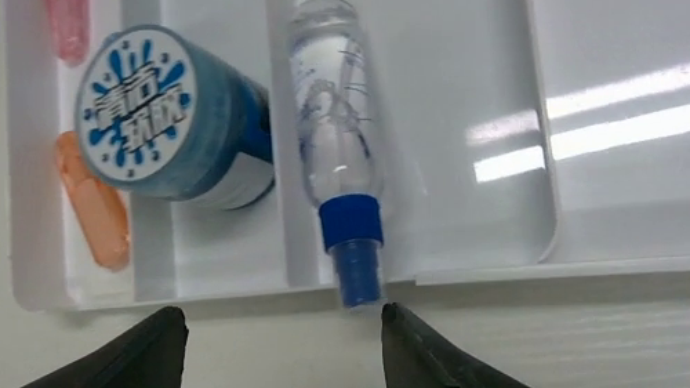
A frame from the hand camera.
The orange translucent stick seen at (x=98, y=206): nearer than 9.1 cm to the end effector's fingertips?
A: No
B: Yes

A

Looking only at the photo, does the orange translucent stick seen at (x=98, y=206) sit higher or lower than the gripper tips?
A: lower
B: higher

B

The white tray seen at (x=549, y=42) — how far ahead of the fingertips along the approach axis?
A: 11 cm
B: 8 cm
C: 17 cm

A

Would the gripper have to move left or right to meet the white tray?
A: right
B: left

A

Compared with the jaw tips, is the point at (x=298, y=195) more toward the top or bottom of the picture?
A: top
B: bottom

A

